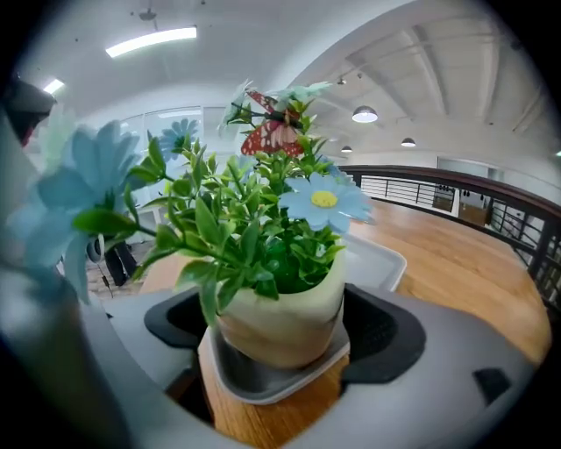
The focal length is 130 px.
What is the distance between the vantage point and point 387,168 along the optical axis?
2.313 feet

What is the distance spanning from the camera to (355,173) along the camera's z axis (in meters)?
0.94
